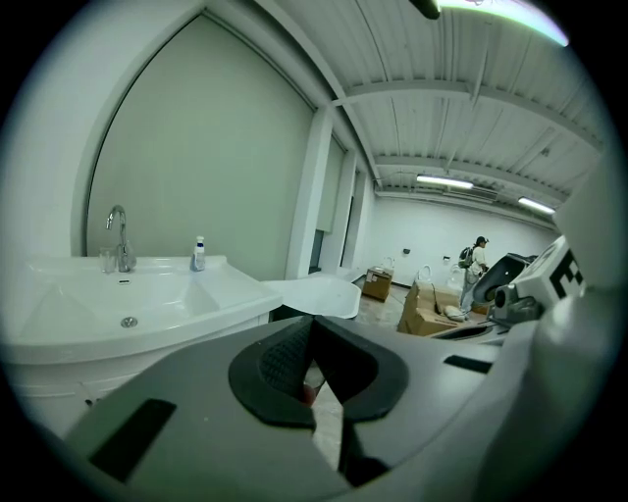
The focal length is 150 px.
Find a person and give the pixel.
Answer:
[478,257]

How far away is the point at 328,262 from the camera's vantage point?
7.478 ft

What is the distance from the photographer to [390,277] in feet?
7.657

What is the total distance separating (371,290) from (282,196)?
2.186 meters

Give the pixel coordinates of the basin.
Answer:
(128, 313)

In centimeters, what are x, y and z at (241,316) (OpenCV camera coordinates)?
(-19.3, 19.0, 36.9)

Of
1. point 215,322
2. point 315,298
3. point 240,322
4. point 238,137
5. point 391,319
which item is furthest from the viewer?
point 391,319

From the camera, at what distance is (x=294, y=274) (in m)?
1.461

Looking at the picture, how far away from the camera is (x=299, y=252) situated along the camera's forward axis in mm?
1432

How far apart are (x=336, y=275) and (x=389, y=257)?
2014 mm

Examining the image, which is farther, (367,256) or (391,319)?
(367,256)

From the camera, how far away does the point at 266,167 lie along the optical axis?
104.8 centimetres

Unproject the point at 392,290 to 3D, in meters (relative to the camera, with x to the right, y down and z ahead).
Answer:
(1.770, 0.930, 2.920)

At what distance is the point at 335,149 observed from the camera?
190.1cm

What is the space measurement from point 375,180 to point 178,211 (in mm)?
3895

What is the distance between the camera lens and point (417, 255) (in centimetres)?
318.0

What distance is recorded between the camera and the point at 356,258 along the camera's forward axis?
3021 millimetres

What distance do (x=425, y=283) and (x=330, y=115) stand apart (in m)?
2.277

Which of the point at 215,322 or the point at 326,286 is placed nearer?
the point at 215,322
